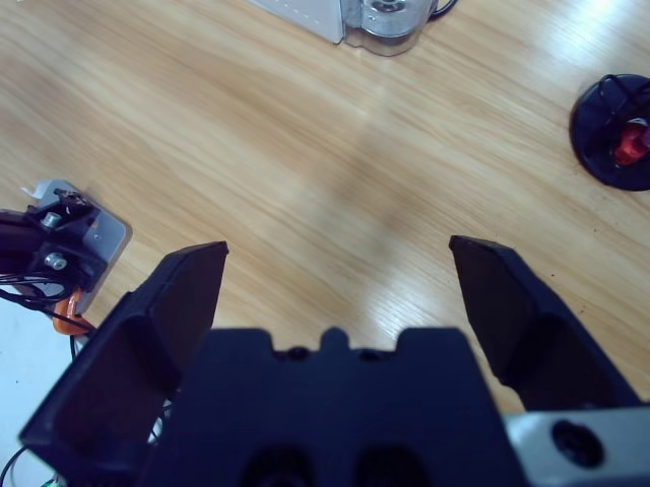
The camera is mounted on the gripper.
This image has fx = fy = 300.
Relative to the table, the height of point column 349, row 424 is 25.1 centimetres.
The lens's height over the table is 29.6 centimetres.
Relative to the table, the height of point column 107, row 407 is 23.8 centimetres.
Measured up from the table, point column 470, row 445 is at 25.2 centimetres.
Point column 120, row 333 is 23.3 centimetres above the table.
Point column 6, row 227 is 7.5 centimetres above the table.
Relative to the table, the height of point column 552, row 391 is 21.9 centimetres.
